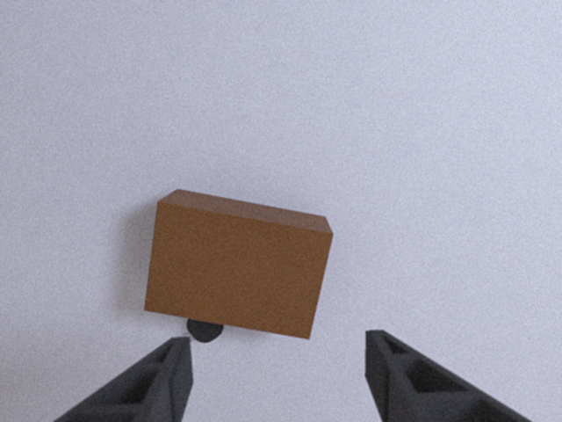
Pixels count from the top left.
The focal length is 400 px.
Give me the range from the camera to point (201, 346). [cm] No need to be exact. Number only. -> 28
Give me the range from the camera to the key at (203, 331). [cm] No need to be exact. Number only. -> 28
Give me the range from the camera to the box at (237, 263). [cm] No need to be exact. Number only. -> 22
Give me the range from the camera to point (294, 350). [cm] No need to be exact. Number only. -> 28
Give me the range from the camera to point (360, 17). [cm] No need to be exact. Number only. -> 24
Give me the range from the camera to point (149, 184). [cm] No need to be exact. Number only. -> 26
